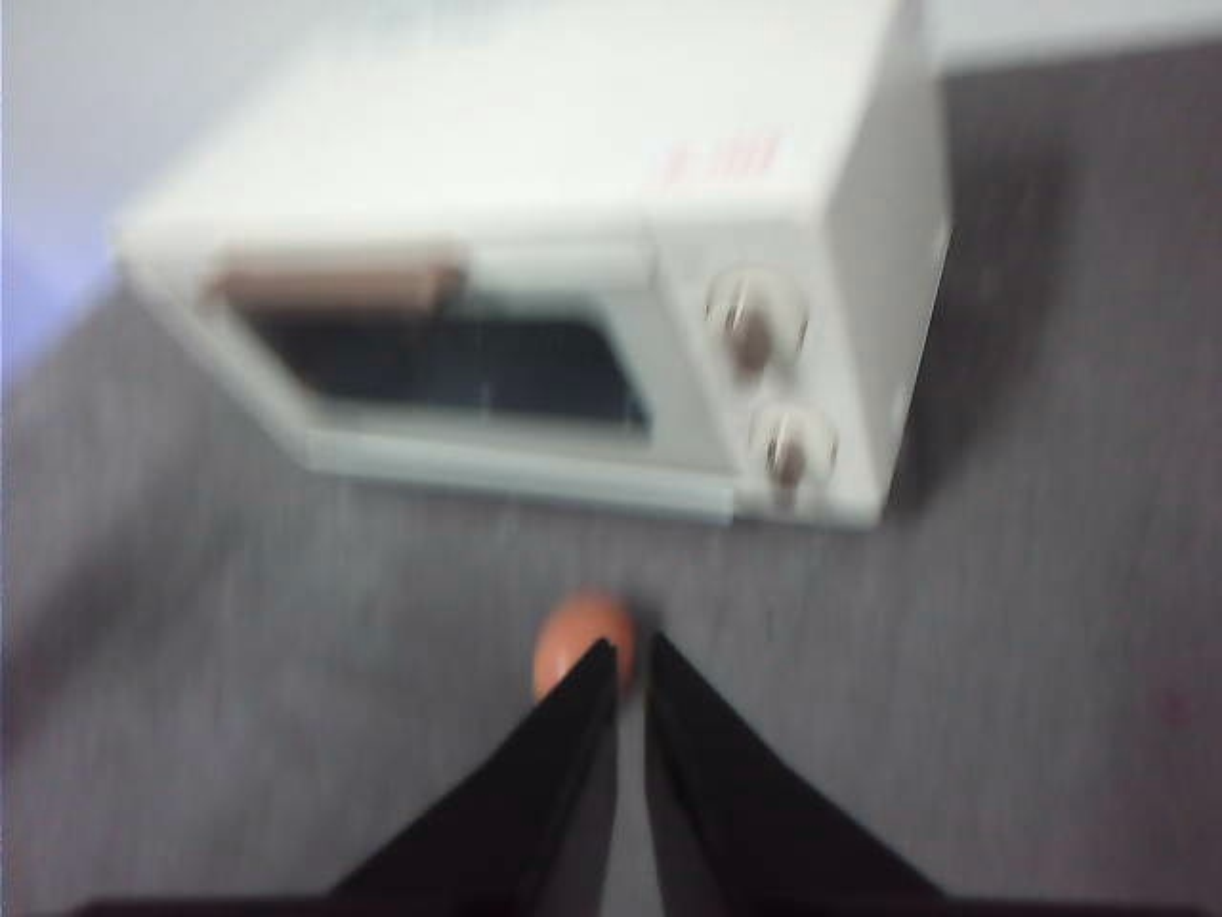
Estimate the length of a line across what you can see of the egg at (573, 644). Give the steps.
True size ≈ 4.6 cm
Edges: (536, 647), (637, 640)
Apparent size = sqrt((637 - 536)^2 + (647 - 640)^2) = 101 px
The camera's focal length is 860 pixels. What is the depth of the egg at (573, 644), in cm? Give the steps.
Distance from the camera = focal length * true size / apparent size = 860 * 4.6 / 101 = 39.2 cm
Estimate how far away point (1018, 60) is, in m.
0.621
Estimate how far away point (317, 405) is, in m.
0.503
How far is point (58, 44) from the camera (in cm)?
85.3
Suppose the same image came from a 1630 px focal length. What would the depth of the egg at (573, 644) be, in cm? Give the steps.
Distance from the camera = focal length * true size / apparent size = 1630 * 4.6 / 101 = 74.2 cm
